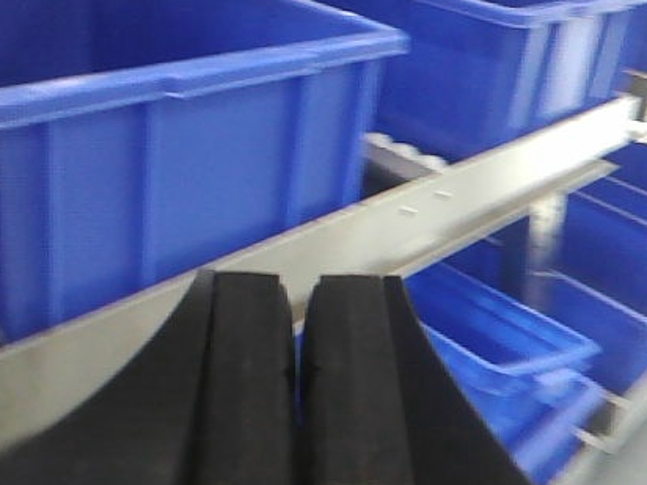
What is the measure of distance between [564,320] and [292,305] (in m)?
0.933

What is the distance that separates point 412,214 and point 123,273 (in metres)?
0.304

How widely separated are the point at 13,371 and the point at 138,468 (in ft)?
1.313

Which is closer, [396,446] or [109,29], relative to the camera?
[396,446]

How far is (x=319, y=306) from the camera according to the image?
113 millimetres

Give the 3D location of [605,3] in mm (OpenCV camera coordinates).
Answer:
(314, -267, 868)

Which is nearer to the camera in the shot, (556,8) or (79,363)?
(79,363)

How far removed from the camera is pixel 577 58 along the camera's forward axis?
0.894 meters

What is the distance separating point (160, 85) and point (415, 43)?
44.0 centimetres

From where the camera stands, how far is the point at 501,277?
1298 mm

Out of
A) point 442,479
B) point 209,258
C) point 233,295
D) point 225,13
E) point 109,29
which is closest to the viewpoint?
point 442,479

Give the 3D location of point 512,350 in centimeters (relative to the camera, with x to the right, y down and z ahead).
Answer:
(27.5, 15.6, 118.7)

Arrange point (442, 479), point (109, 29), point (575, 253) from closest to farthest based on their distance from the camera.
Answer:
point (442, 479) < point (109, 29) < point (575, 253)

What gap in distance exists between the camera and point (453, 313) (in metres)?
1.227

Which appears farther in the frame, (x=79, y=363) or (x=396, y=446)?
(x=79, y=363)

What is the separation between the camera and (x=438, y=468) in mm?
82

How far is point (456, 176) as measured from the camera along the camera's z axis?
0.769 meters

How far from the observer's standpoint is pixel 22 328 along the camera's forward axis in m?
0.492

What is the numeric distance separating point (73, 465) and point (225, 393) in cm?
2.3

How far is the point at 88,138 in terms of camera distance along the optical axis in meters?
0.466

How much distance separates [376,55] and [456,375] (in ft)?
1.492

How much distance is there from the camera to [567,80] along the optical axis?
0.897 meters

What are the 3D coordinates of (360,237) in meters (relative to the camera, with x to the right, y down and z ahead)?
(0.032, -0.004, 0.688)
